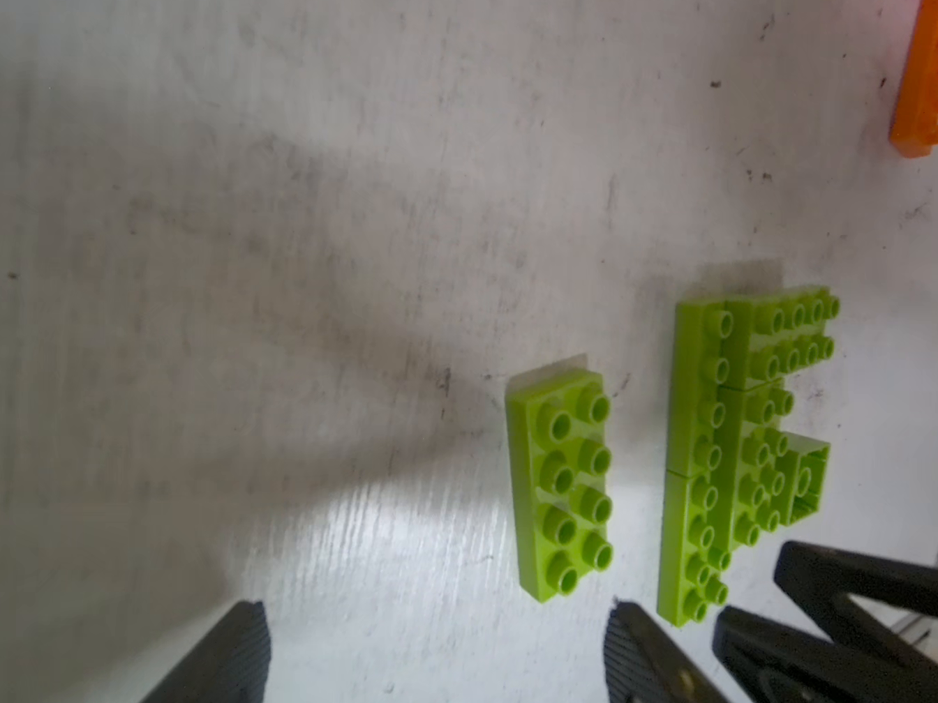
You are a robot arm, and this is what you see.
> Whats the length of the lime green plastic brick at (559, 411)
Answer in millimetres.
That's around 63 millimetres.
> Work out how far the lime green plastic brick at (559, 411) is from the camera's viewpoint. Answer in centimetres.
About 13 centimetres.
